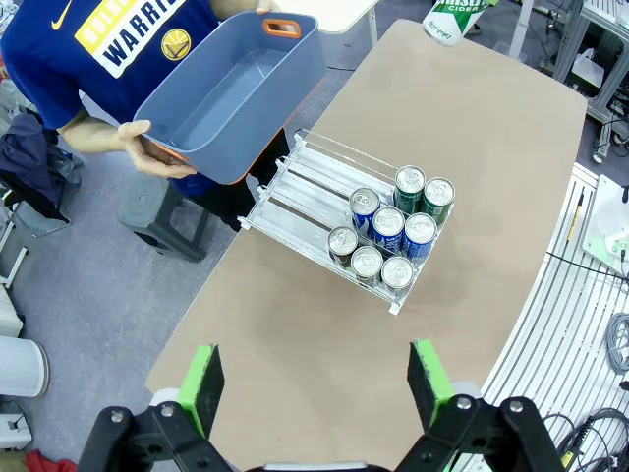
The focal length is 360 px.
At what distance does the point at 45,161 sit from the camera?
174.4 cm

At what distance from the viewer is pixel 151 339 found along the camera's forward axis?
166.7 centimetres

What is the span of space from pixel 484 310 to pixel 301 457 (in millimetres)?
456

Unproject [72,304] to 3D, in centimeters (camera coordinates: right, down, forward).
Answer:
(-152.4, 41.0, 182.4)

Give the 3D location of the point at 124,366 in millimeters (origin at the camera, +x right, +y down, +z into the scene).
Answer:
(-1038, 691, 1641)

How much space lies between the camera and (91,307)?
1789mm

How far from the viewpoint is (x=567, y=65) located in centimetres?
133.8

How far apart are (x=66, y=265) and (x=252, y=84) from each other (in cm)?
208.7

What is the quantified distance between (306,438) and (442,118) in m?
0.75

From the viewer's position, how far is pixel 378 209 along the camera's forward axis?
22.41 inches

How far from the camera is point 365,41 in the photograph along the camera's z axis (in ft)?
6.75

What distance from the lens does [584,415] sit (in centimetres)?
59.8

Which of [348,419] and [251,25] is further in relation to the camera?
[348,419]

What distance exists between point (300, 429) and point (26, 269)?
254.6cm

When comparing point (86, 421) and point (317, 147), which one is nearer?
point (317, 147)

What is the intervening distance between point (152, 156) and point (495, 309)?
0.68 m

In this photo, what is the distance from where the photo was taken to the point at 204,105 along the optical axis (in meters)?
0.58

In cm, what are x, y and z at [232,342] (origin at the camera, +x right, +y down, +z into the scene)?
(-17.2, 21.4, 69.6)

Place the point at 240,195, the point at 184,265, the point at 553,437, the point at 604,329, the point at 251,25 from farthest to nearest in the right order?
the point at 184,265
the point at 240,195
the point at 604,329
the point at 553,437
the point at 251,25

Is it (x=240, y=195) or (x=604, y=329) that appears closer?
(x=604, y=329)

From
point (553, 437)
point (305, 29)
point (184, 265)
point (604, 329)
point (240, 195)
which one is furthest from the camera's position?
point (184, 265)

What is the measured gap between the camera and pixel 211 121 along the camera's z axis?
0.57m

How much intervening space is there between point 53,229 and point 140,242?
856 millimetres
